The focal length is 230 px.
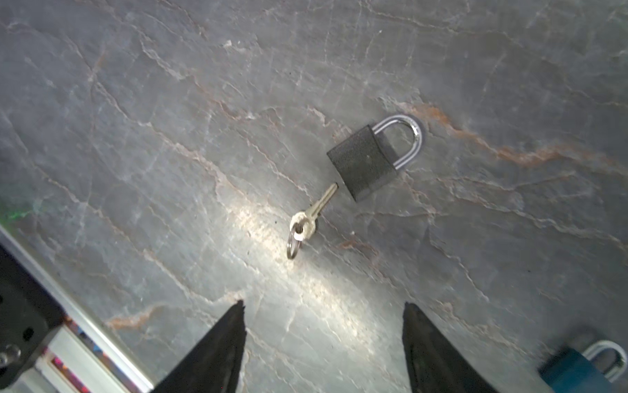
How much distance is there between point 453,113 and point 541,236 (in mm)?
83

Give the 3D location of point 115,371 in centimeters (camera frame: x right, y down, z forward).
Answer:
(-14.2, 11.7, 18.1)

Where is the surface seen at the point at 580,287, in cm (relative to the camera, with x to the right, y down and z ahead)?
(15.3, 4.9, 13.0)

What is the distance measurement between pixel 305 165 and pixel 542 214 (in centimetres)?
13.9

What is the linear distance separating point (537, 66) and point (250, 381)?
25.1 cm

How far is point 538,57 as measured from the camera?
0.12 m

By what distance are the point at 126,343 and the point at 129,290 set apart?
0.04 m

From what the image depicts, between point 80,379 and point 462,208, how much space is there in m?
0.29

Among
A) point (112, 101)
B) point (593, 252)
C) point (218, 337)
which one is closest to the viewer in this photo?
point (218, 337)

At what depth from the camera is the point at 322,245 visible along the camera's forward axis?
0.486ft

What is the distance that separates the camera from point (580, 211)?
12.6cm

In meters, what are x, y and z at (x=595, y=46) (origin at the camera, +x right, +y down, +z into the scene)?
(0.154, -0.076, 0.116)

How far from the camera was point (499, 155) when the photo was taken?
0.422ft

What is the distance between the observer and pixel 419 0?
0.13m

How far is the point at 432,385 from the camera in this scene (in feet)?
0.21

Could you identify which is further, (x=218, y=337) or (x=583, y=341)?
(x=583, y=341)

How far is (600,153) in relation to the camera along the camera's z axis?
0.12 meters

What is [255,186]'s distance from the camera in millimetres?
150

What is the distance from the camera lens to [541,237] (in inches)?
5.11

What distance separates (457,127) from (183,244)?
0.608 ft

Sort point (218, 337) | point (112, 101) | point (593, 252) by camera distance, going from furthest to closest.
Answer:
1. point (112, 101)
2. point (593, 252)
3. point (218, 337)

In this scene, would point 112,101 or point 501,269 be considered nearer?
point 501,269

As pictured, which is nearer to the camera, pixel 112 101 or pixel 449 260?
pixel 449 260
